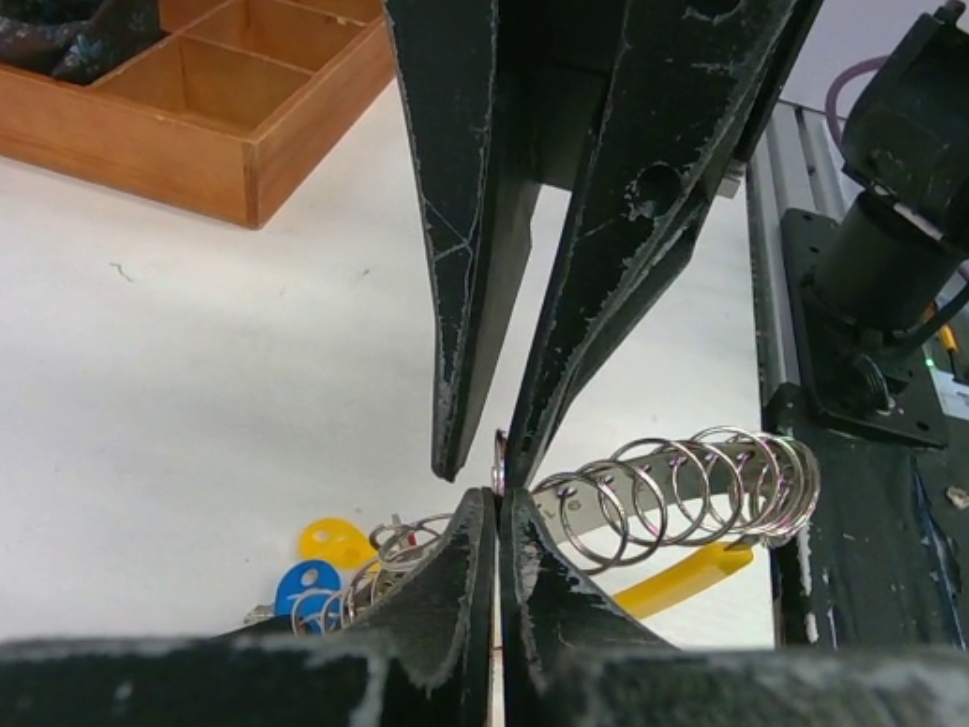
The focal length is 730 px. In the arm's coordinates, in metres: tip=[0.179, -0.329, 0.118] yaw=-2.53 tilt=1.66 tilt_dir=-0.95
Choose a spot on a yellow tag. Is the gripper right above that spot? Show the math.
Yellow tag: at (330, 540)
Where the gripper would land: (447, 717)
Error right in the image ≈ -0.045 m
Error up in the image ≈ 0.059 m
Image right, in the arm's axes = (cos(yaw), sin(yaw)) = (cos(-2.53), sin(-2.53)) = (-0.819, -0.574)
Image up, in the arm's axes = (-sin(yaw), cos(yaw)) = (0.574, -0.819)
Move = error right × image right + error up × image up = -0.045 × (-0.819, -0.574) + 0.059 × (0.574, -0.819) = (0.071, -0.022) m
Target = tip + move = (0.179, -0.329) + (0.071, -0.022) = (0.250, -0.351) m
Distance to move = √(0.071² + (-0.022)²) = 0.074 m
Lined up (within 0.02 m)? 0.074 ≥ 0.02, so no
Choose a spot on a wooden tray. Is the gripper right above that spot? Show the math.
Wooden tray: at (263, 72)
Where the gripper would land: (447, 717)
Error right in the image ≈ -0.126 m
Error up in the image ≈ 0.329 m
Image right, in the arm's axes = (cos(yaw), sin(yaw)) = (cos(-2.53), sin(-2.53)) = (-0.819, -0.574)
Image up, in the arm's axes = (-sin(yaw), cos(yaw)) = (0.574, -0.819)
Move = error right × image right + error up × image up = -0.126 × (-0.819, -0.574) + 0.329 × (0.574, -0.819) = (0.292, -0.197) m
Target = tip + move = (0.179, -0.329) + (0.292, -0.197) = (0.471, -0.526) m
Distance to move = √(0.292² + (-0.197)²) = 0.352 m
Lined up (within 0.02 m)? 0.352 ≥ 0.02, so no
